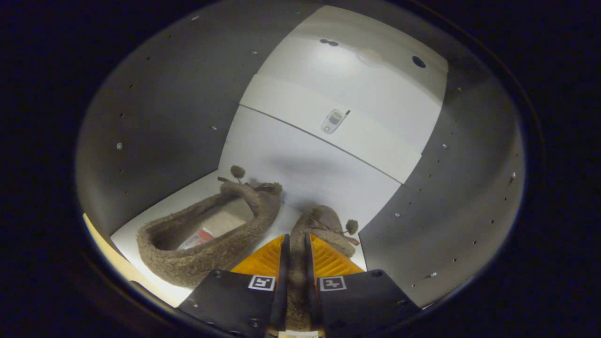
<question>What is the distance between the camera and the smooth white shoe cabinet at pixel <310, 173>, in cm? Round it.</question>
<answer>About 27cm</answer>
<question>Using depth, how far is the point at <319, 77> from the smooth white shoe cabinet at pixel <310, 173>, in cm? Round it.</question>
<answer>About 19cm</answer>
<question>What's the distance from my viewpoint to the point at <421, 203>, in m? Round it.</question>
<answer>About 0.18m</answer>
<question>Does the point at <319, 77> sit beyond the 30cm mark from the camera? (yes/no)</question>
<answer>No</answer>
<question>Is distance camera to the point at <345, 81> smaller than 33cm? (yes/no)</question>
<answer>Yes</answer>
